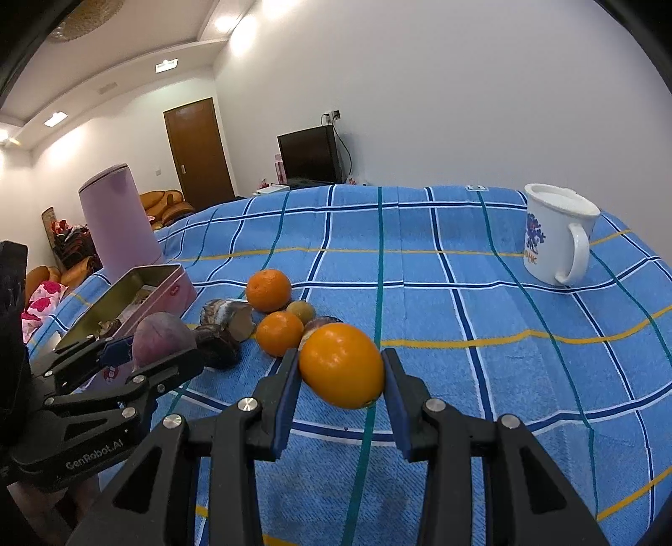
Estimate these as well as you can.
The nearer to the camera, of the orange near 339,360 and the yellow-green fruit, is the orange.
To grasp the orange near 339,360, the gripper must open about 39mm.
